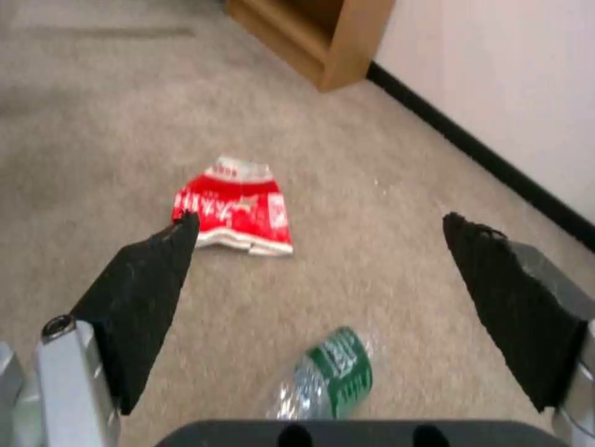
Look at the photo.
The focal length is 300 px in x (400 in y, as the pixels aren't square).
additional distance the spot at pixel (202, 81) beyond the spot at pixel (525, 339) = 21.6 in
distance from camera to the spot at pixel (515, 85) = 32.7 in
the spot at pixel (166, 251) z distance from camera = 3.9 in
closer one (the spot at pixel (256, 75), the spot at pixel (555, 290)) = the spot at pixel (555, 290)
camera-to-spot at pixel (437, 392) distance = 14.7 in
real distance the spot at pixel (555, 290) to the spot at pixel (515, 85) = 38.3 in
